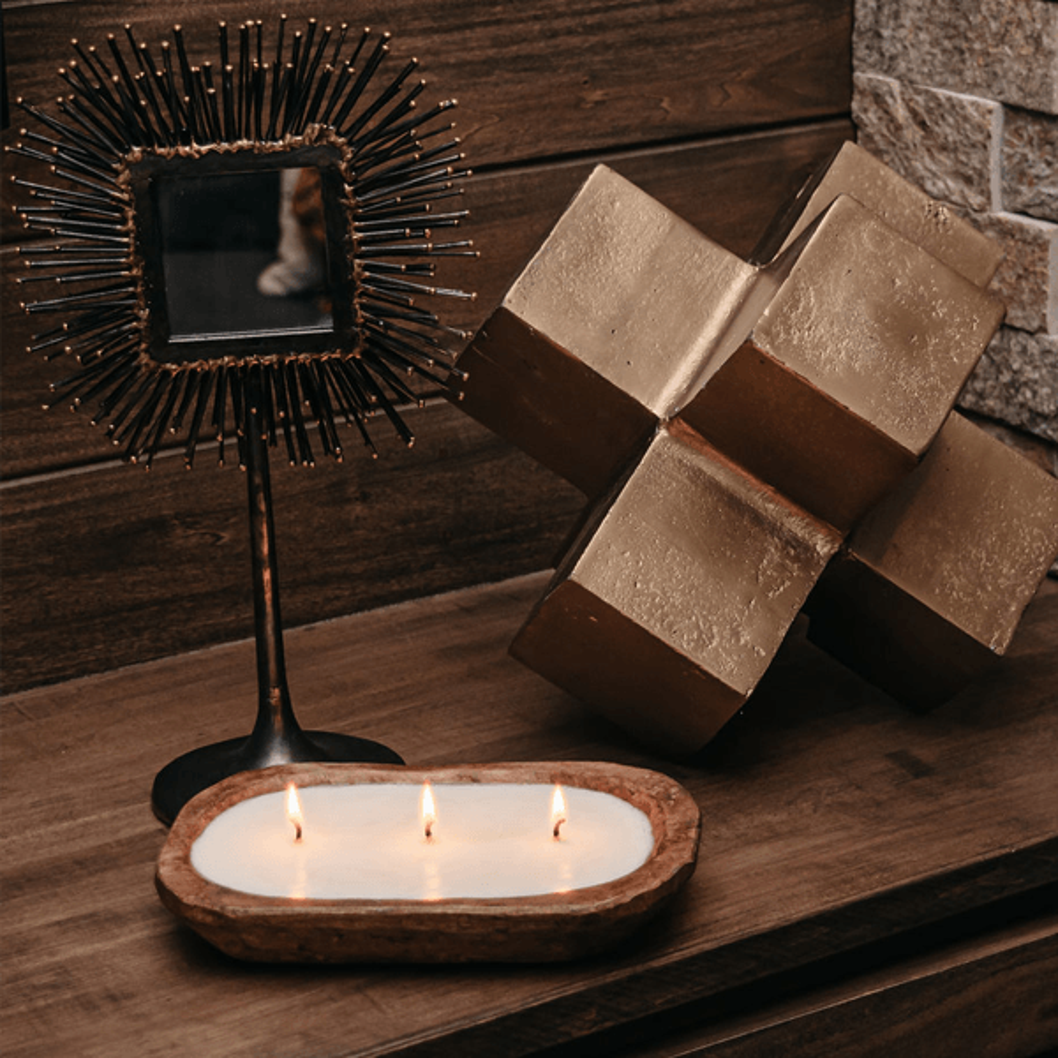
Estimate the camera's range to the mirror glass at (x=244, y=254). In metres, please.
1.126
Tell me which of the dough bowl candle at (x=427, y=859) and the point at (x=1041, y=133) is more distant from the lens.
point at (x=1041, y=133)
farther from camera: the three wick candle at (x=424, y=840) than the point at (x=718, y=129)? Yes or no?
no
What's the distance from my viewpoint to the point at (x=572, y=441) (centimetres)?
123.8
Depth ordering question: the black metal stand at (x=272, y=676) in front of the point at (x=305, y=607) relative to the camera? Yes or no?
yes
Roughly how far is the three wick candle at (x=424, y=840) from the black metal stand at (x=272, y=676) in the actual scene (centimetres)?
15.6
